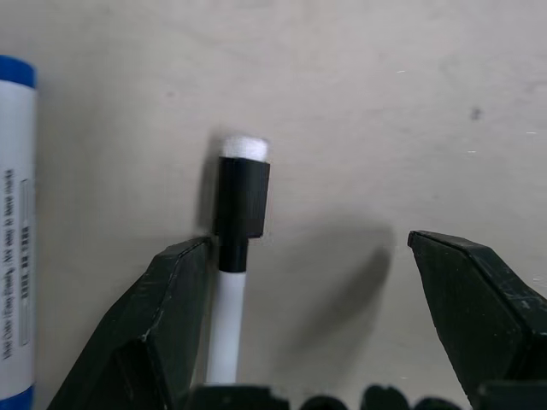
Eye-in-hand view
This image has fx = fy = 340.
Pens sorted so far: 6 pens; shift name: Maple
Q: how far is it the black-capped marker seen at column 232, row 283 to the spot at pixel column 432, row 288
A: Measured point to point, the black-capped marker seen at column 232, row 283 and the spot at pixel column 432, row 288 are 59 mm apart.
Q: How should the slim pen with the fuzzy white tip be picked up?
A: Grip it gently around its rigid barrel or cap, avoiding the soft tip so it doesn't get squashed.
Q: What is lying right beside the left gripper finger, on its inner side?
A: A slim white marker with a black cap lies right next to the inner side of the left finger.
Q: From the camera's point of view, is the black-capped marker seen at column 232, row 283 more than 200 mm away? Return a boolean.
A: False
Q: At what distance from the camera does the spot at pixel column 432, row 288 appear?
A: The distance from the camera to the spot at pixel column 432, row 288 comes out to 92 mm.
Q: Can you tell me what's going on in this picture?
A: Two dark gripper fingers are open over a pale, slightly marked surface, with a small black-and-white marker between them and a larger white-and-blue one at the left edge.
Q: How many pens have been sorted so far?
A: 6 pens
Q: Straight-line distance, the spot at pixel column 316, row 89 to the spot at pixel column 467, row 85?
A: Measured in 3D, the distance from the spot at pixel column 316, row 89 to the spot at pixel column 467, row 85 is 55 mm.
